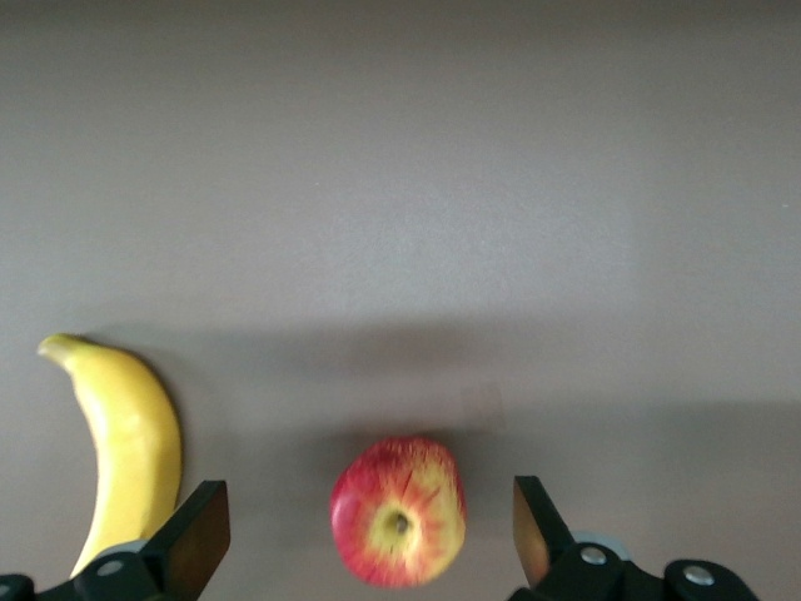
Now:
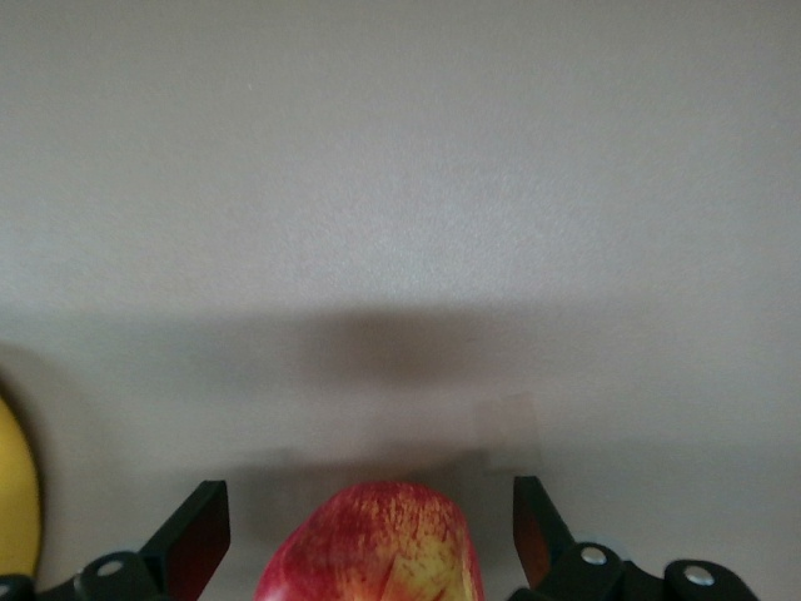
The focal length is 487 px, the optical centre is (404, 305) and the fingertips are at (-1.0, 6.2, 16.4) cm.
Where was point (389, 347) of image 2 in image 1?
[407, 351]
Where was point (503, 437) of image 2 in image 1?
[480, 411]
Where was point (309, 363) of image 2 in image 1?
[355, 362]
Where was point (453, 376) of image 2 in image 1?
[448, 371]
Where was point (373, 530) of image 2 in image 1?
[399, 457]
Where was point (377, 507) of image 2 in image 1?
[401, 447]
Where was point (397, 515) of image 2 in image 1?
[413, 451]
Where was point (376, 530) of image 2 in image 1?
[401, 457]
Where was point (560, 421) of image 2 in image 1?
[518, 402]
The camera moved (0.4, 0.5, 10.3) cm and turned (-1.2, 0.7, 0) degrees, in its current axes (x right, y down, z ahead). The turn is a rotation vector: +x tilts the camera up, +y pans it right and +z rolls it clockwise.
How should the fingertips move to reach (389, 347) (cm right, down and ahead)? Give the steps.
Same point in image 1: (407, 351)
Lens distortion: small
Corrected for the turn = (407, 351) rotated by (1.2, -0.7, 0) degrees = (401, 341)
Shift in x = 401 - 389 = 12 px
Pixels from centre = 401 - 404 = -3 px
Depth = (focal length × move right - pixels from centre × move ahead) / shift = (487 × 0.4 - (-3) × 10.3) / 12 = (194.8 - (-30.9)) / 12 = 225.7 / 12 = 18.8 cm
Right of the camera = (x - centre x) × depth / focal length = (389 - 404) × 18.8 / 487 = -0.6 cm
Down from the camera = (y - centre y) × depth / focal length = (347 - 305) × 18.8 / 487 = 1.6 cm
Offset = (right, down, depth) - fingertips = (-0.6, 1.6, 18.8) - (-1.0, 6.2, 16.4) = (0.4, -4.6, 2.4) cm
If I closed now, would that point be between the fingertips? no
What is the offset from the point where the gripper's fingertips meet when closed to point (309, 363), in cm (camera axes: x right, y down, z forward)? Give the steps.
Same point in image 1: (355, 362)
Lens distortion: small
Corrected for the turn = (355, 362) rotated by (1.2, -0.7, 0) degrees = (349, 352)
Shift in x = 349 - 309 = 40 px
Pixels from centre = 349 - 404 = -55 px
Depth = (focal length × move right - pixels from centre × move ahead) / shift = (487 × 0.4 - (-55) × 10.3) / 40 = (194.8 - (-566.5)) / 40 = 761.3 / 40 = 19.0 cm
Right of the camera = (x - centre x) × depth / focal length = (309 - 404) × 19.0 / 487 = -3.7 cm
Down from the camera = (y - centre y) × depth / focal length = (363 - 305) × 19.0 / 487 = 2.3 cm
Offset = (right, down, depth) - fingertips = (-3.7, 2.3, 19.0) - (-1.0, 6.2, 16.4) = (-2.7, -3.9, 2.6) cm
If I closed now, would that point be between the fingertips? no
